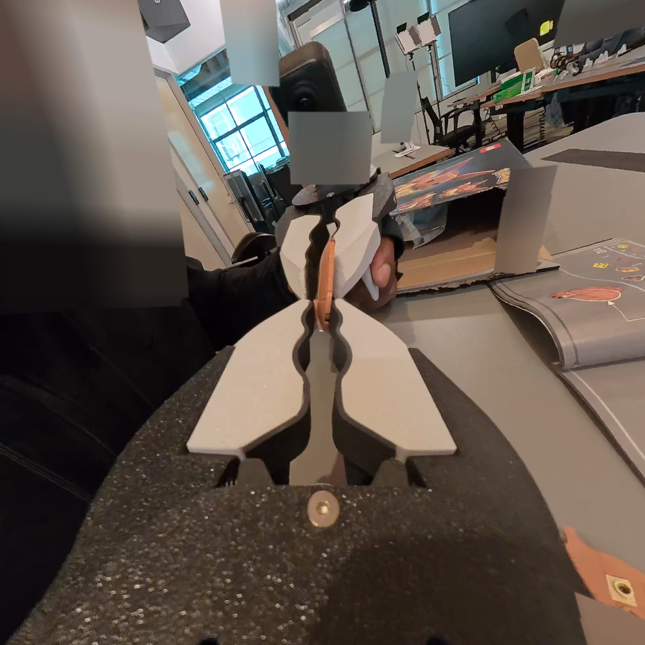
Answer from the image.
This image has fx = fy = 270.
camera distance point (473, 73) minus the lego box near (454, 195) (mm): 4126
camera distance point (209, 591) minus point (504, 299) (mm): -220
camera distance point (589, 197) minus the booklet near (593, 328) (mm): 189
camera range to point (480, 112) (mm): 3605
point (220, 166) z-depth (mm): 3825
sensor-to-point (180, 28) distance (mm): 3141
